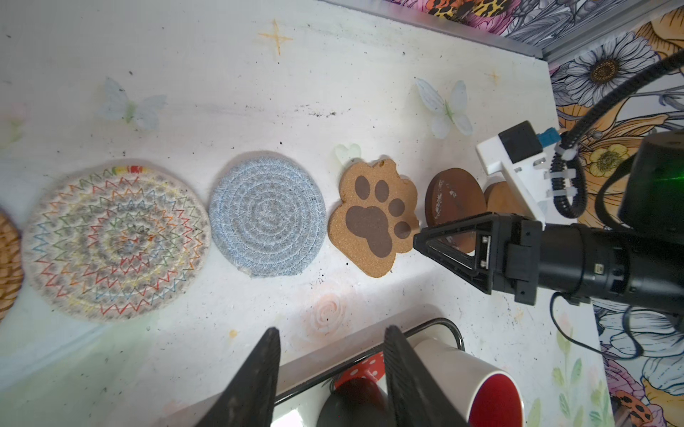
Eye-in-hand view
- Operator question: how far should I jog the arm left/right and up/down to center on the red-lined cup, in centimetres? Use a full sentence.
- For the TCP to aim directly at the red-lined cup, the required in-plane correction is 12.8 centimetres to the right and 12.8 centimetres down.
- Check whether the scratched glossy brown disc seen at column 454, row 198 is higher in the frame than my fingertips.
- Yep.
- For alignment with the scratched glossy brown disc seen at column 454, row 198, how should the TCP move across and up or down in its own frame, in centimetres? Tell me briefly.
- Move 16.5 centimetres to the right and 4.7 centimetres down.
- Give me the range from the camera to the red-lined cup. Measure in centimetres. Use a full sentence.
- In camera coordinates, the red-lined cup has a depth of 20.4 centimetres.
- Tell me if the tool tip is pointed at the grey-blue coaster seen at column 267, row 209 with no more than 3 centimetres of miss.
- Nope.
